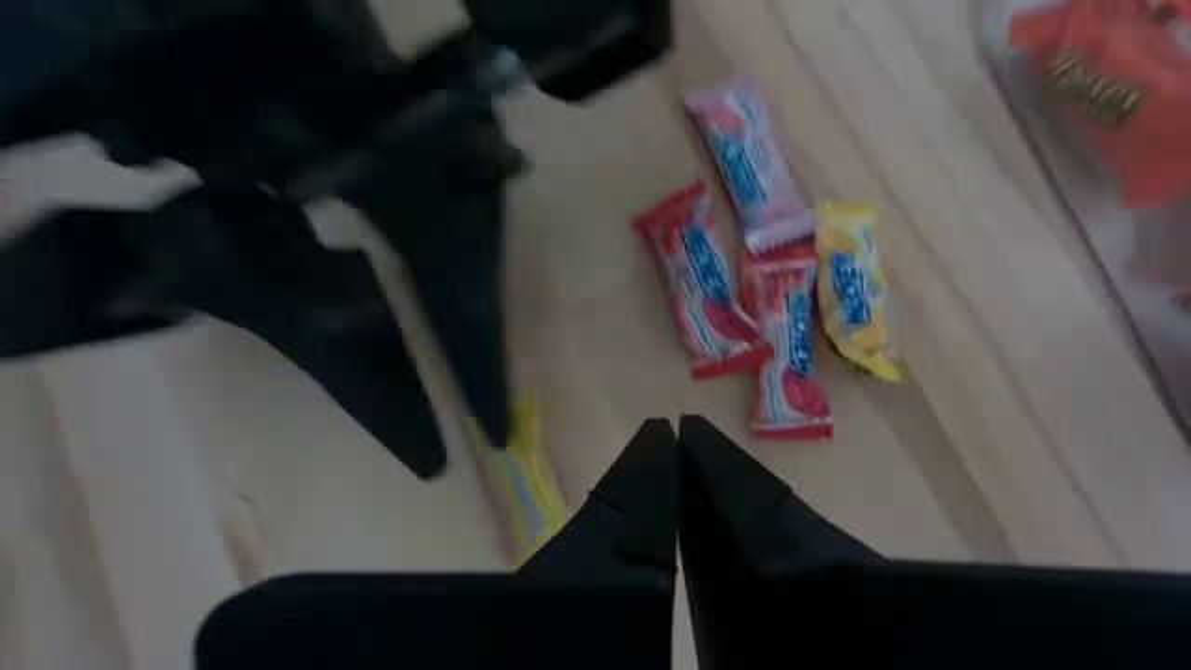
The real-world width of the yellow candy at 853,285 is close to 2.1 cm.
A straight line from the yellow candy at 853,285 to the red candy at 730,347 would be 4.2 cm long.
